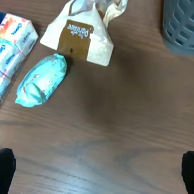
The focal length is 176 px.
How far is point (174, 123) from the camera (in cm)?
32.9
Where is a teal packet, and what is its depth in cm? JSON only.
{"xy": [41, 80], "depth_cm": 30.4}
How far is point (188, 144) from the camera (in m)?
0.319
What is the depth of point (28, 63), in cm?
35.7
